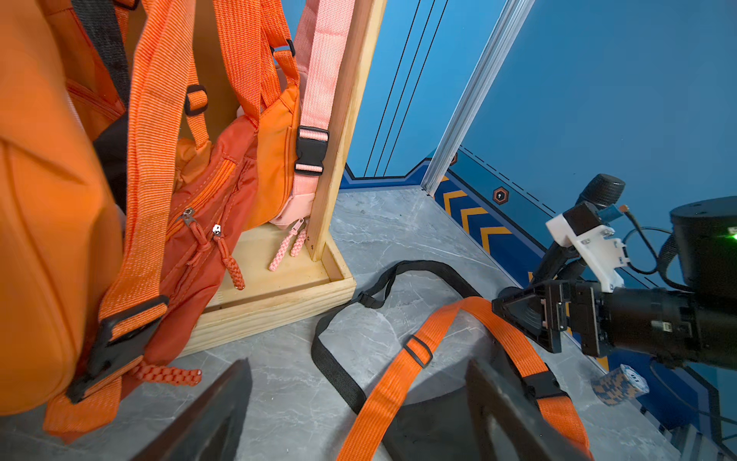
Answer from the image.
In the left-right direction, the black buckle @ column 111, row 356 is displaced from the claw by sixteen centimetres left.
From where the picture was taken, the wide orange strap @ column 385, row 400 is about thirty-three centimetres away.
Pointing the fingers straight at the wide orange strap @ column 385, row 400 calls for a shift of three centimetres right and twenty-four centimetres down.
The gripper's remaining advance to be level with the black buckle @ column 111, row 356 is five centimetres.
